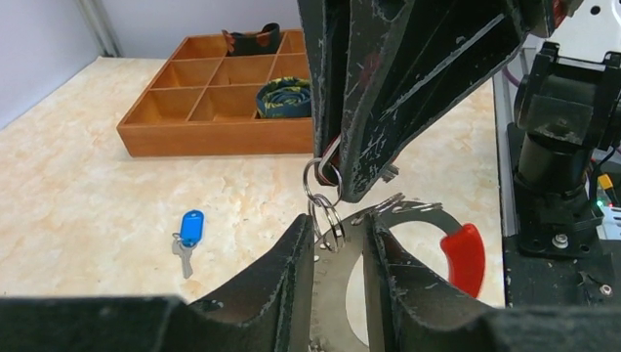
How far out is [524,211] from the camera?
399 mm

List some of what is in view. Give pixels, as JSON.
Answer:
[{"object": "keyring", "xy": [336, 229]}]

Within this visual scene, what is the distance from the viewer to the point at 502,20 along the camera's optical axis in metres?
0.118

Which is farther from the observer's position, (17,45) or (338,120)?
(17,45)

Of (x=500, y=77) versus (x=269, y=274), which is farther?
(x=500, y=77)

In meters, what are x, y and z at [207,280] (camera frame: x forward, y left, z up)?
(0.404, 0.096, -0.098)

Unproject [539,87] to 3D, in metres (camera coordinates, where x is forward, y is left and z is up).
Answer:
(0.332, -0.188, 0.073)

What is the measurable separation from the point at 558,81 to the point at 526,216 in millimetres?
136

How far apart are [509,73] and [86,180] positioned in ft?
1.940

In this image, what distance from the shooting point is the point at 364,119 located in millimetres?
121

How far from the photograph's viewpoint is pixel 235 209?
1.541ft

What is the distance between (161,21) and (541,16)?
0.799 meters

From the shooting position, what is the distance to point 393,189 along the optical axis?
1.507 feet

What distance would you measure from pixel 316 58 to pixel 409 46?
27mm

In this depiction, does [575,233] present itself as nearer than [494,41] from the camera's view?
No

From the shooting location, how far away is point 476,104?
1.831 feet

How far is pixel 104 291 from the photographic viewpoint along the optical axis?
0.411 metres

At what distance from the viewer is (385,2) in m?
0.093
